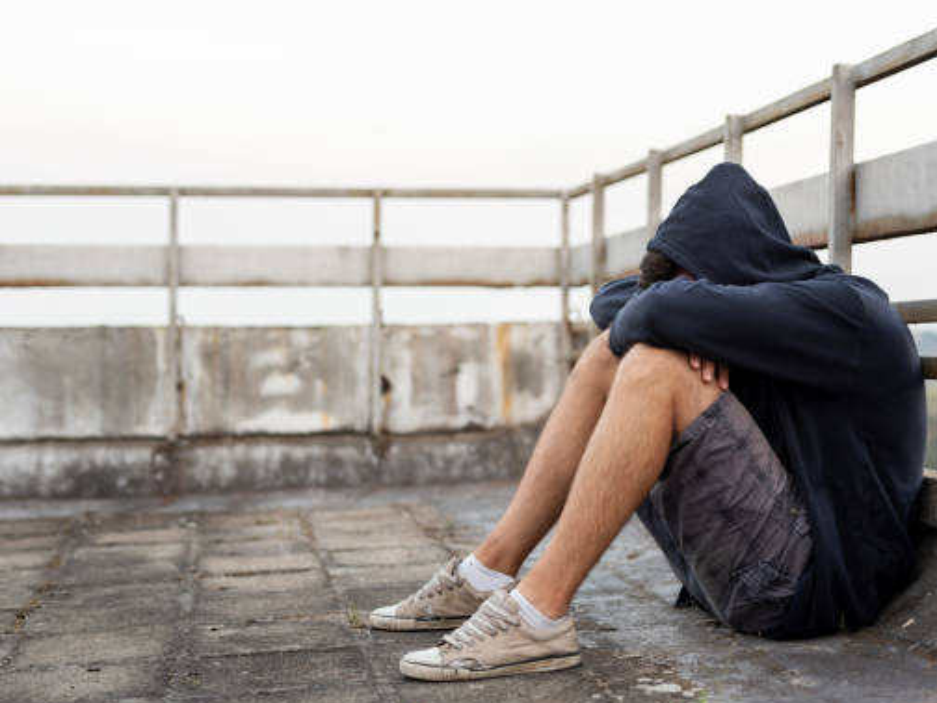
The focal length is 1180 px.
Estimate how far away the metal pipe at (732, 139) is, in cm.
427.3
